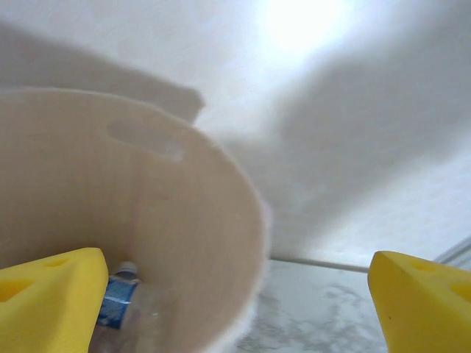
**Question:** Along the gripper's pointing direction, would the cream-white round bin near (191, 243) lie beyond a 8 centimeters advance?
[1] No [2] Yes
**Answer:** 2

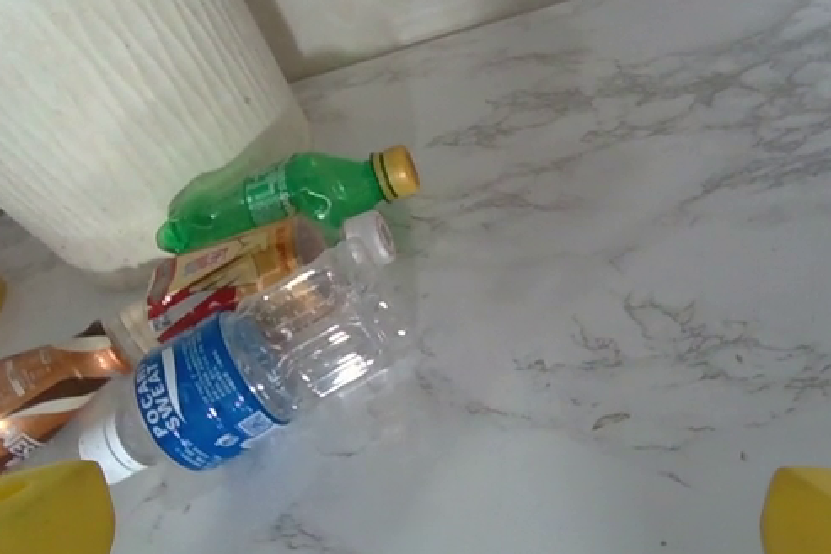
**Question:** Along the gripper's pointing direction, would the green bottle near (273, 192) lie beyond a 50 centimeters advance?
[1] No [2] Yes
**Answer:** 1

